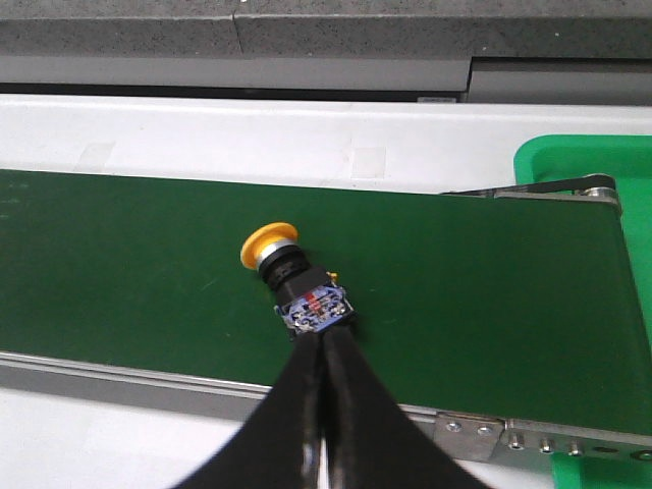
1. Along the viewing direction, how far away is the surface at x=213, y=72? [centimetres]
Roughly 53.3 centimetres from the viewpoint.
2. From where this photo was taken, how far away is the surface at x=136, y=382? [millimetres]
Around 292 millimetres.
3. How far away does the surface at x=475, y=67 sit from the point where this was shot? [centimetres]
Depth: 48.9 centimetres.
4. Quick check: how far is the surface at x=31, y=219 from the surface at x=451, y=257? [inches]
Best guess: 11.8 inches.
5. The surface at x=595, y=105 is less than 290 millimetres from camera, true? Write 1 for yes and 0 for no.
0
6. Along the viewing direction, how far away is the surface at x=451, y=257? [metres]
The surface at x=451, y=257 sits about 0.315 metres away.
